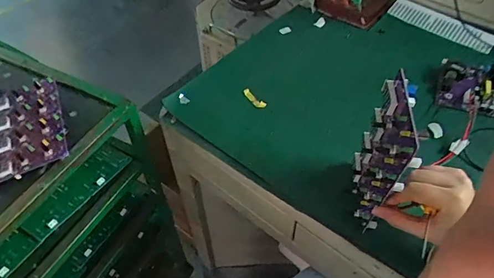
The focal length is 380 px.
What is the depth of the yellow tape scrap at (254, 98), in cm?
65.8
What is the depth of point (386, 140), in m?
0.442
